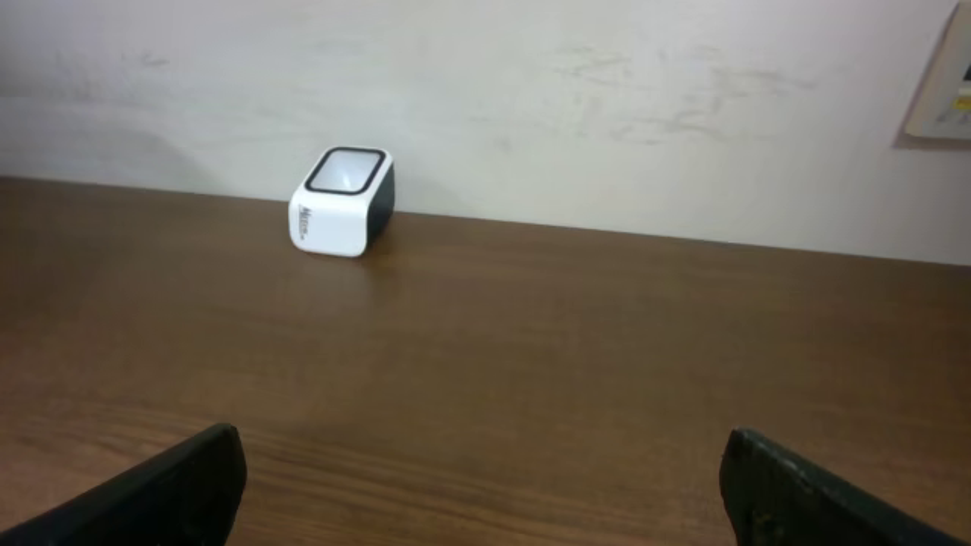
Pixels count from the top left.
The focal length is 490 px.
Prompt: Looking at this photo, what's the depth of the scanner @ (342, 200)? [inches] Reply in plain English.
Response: Looking through the camera, the scanner @ (342, 200) is about 20.6 inches away.

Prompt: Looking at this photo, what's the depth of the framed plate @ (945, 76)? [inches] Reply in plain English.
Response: Looking through the camera, the framed plate @ (945, 76) is about 18.6 inches away.

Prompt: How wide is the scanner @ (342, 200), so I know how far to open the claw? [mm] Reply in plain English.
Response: The width across the scanner @ (342, 200) works out to 123 millimeters.

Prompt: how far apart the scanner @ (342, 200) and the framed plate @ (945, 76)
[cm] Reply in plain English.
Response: Taking depth into account, the scanner @ (342, 200) and the framed plate @ (945, 76) are 60.8 centimeters apart.

